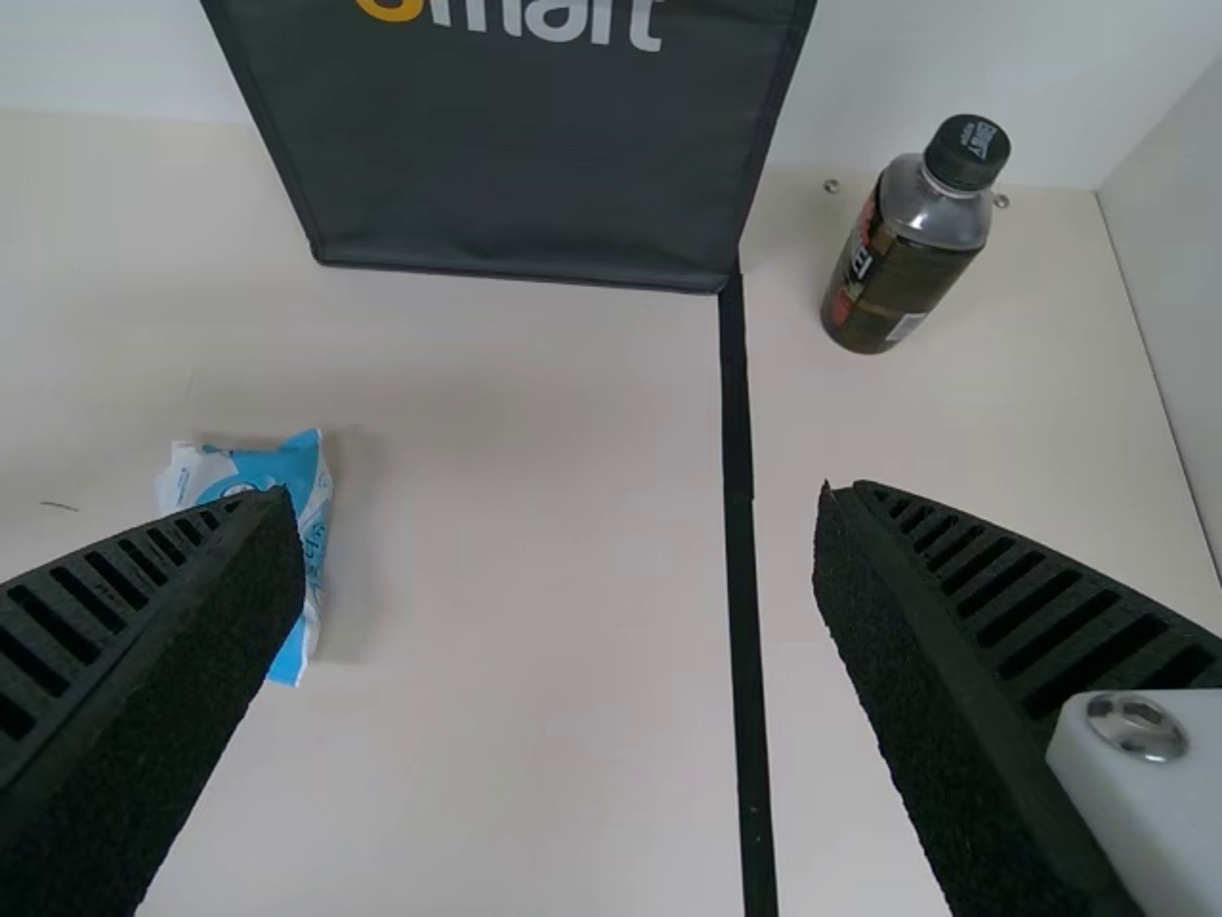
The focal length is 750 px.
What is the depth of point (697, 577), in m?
0.45
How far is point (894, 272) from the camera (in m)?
0.45
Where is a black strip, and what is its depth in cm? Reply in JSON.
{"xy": [736, 405], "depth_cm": 50.4}
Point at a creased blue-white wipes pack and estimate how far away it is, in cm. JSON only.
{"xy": [205, 472], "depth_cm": 40.1}
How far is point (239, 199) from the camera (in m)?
0.55
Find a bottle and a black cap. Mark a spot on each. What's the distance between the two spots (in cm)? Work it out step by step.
Bottle: at (919, 234), depth ~ 42.8 cm
Black cap: at (969, 148), depth ~ 39.6 cm
Offset across the image ~ 3.9 cm
Depth offset = 42.8 - 39.6 = 3.2 cm
Total distance = sqrt(offset across the image**2 + depth offset**2) = sqrt(3.9**2 + 3.2**2) = 5.0 cm
